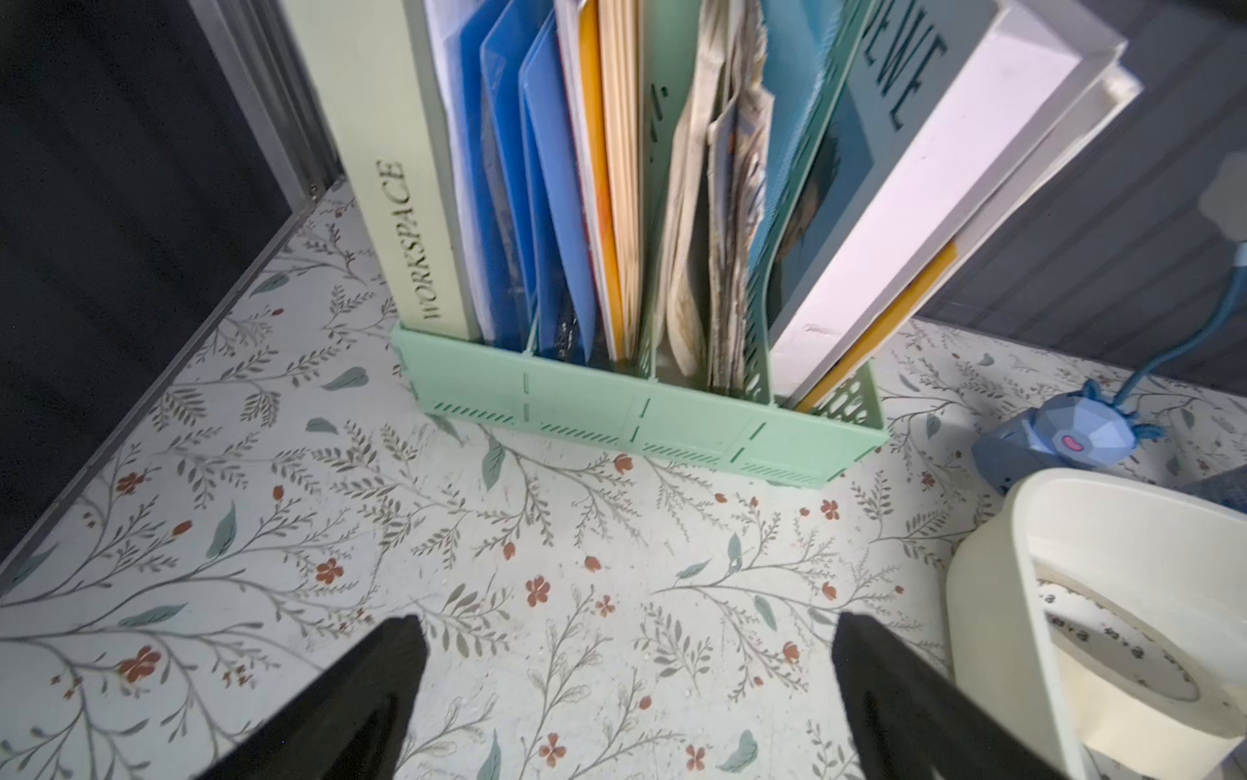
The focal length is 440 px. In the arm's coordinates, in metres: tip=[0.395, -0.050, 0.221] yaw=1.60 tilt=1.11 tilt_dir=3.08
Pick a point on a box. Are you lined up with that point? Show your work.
Box: at (978, 608)
Spot straight below the gripper: (561, 694)
Offset right in the image ≈ 0.259 m
Offset up in the image ≈ 0.042 m
Image right, in the arm's axes = (cos(yaw), sin(yaw)) = (cos(1.60), sin(1.60)) = (-0.029, 1.000)
Image up, in the arm's axes = (-sin(yaw), cos(yaw)) = (-1.000, -0.029)
Move = offset right * image right + offset up * image up = 0.259 * (-0.029, 1.000) + 0.042 * (-1.000, -0.029) = (-0.050, 0.258) m
New position = tip + move = (0.395, -0.050) + (-0.050, 0.258) = (0.345, 0.208) m
Distance to move = sqrt((-0.050)^2 + 0.258^2) = 0.263 m
Lined up (within 0.02 m)? 0.263 >= 0.02, so no
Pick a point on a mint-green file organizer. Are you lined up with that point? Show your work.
Mint-green file organizer: at (608, 418)
Spot straight below the gripper: (561, 694)
Offset right in the image ≈ 0.018 m
Offset up in the image ≈ 0.150 m
Image right, in the arm's axes = (cos(yaw), sin(yaw)) = (cos(1.60), sin(1.60)) = (-0.029, 1.000)
Image up, in the arm's axes = (-sin(yaw), cos(yaw)) = (-1.000, -0.029)
Move = offset right * image right + offset up * image up = 0.018 * (-0.029, 1.000) + 0.150 * (-1.000, -0.029) = (-0.151, 0.014) m
New position = tip + move = (0.395, -0.050) + (-0.151, 0.014) = (0.244, -0.036) m
Distance to move = sqrt((-0.151)^2 + 0.014^2) = 0.152 m
Lined up (within 0.02 m)? 0.152 >= 0.02, so no
